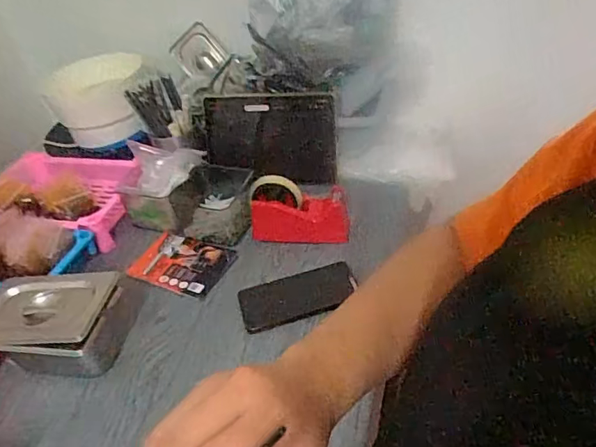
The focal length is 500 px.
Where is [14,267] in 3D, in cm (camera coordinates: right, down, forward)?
(-44.1, 6.9, 77.9)

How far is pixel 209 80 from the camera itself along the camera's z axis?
3.412 ft

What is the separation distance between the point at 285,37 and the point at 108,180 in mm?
441

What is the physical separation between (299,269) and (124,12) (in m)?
0.727

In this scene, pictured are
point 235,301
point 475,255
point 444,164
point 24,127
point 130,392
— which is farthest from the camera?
point 24,127

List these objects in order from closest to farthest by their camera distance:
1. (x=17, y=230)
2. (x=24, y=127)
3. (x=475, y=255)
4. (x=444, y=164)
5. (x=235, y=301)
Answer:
1. (x=475, y=255)
2. (x=235, y=301)
3. (x=17, y=230)
4. (x=444, y=164)
5. (x=24, y=127)

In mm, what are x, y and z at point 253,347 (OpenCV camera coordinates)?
(-59, 167, 674)

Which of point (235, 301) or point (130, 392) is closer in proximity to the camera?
point (130, 392)

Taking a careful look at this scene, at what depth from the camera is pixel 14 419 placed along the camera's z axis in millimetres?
628

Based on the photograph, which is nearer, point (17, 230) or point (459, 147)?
point (17, 230)

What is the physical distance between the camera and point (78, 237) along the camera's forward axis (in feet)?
2.671

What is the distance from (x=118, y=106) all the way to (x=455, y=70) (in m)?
0.681

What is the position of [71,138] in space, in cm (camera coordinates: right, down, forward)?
(-49.7, -18.6, 108.7)

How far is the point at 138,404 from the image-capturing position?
2.068 ft

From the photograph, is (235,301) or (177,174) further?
(177,174)

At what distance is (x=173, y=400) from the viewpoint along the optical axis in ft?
2.056

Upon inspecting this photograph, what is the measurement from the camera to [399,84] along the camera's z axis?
94.4cm

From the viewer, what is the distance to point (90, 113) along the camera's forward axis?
3.375 ft

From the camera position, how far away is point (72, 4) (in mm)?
1075

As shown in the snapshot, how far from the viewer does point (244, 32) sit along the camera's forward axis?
1053 millimetres

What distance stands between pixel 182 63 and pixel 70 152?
323 mm

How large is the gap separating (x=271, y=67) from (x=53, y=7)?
0.563 m

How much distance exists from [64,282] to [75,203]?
0.269m
